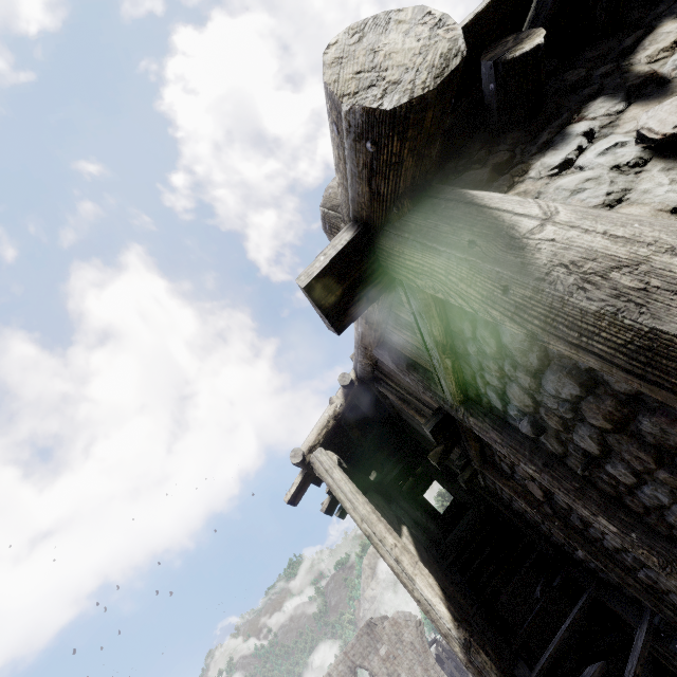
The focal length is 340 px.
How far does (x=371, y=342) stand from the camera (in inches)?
169

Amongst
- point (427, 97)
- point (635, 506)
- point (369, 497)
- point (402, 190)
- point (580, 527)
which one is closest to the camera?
point (427, 97)

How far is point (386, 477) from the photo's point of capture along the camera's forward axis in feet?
34.1

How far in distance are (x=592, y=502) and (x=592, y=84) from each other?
292cm

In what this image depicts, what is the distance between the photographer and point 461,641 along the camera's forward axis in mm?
4473

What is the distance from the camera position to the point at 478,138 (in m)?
2.13

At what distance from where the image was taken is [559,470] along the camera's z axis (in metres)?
2.87

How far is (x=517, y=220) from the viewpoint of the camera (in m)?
1.36

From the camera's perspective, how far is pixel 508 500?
6.60 m

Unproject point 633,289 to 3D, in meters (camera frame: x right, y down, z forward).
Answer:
(0.92, -0.15, 1.06)

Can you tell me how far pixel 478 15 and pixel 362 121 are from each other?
115 cm

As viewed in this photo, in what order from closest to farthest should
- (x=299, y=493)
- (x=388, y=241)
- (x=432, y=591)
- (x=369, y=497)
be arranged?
(x=388, y=241) → (x=432, y=591) → (x=299, y=493) → (x=369, y=497)

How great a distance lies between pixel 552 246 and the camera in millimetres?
1237

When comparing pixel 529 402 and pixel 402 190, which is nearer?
pixel 402 190

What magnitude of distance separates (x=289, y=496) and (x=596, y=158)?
24.4 ft

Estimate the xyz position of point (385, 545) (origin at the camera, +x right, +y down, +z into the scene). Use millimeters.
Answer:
(761, 3343, 5473)

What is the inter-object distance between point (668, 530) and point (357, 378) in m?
5.55

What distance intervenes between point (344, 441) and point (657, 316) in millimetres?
7949

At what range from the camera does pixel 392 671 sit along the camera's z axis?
27.3 metres

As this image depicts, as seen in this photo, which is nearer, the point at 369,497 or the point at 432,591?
the point at 432,591

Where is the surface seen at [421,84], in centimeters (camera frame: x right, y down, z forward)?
(29, -90, 120)

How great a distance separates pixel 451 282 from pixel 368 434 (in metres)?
7.98

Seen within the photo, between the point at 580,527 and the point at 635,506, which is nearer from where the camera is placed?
the point at 635,506
